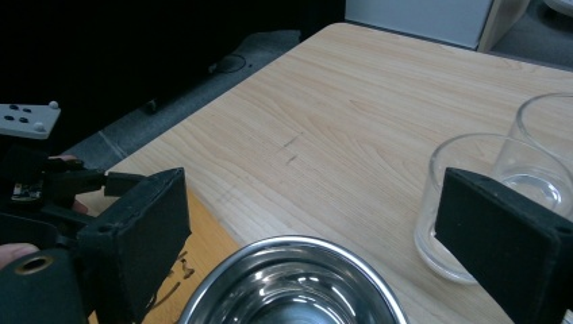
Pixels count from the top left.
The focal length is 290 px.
nearer the camera, pixel <20, 123> or pixel <387, 294>: pixel <387, 294>
Euclidean distance the shiny steel bowl at <297, 284> to pixel <20, 123>: 22.7 centimetres
pixel <245, 74> camera distance: 163.3 centimetres
farther item, the shiny steel bowl at <297, 284> vs pixel <270, 172>: pixel <270, 172>
larger camera distance pixel <345, 26> or pixel <195, 93>: pixel <195, 93>
3D distance between pixel <387, 294> and pixel <345, 26>: 46.4 centimetres
pixel <195, 93>–pixel <245, 74> distance: 29.2 centimetres
pixel <302, 276> camera range: 20.1 centimetres
